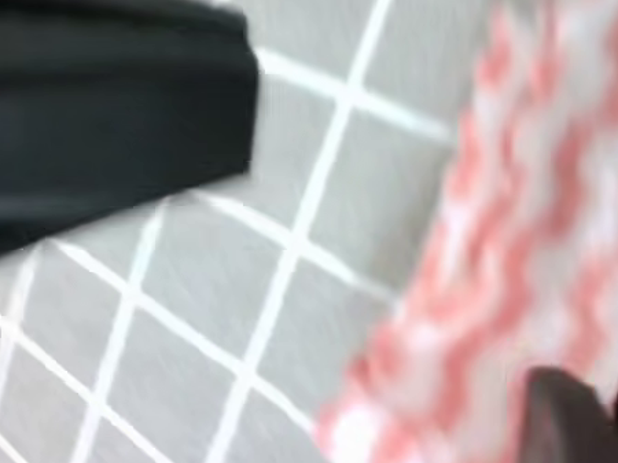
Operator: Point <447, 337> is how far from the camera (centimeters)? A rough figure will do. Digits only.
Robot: 18
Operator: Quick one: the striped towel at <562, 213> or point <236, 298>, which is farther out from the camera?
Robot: point <236, 298>
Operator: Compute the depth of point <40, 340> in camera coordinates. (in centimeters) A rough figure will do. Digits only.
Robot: 27
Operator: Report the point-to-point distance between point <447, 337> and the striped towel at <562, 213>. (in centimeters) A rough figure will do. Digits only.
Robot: 4
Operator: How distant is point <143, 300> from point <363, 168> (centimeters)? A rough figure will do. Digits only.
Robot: 8
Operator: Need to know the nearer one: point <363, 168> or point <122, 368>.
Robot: point <363, 168>
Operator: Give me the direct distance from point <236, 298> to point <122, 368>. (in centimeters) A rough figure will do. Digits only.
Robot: 5
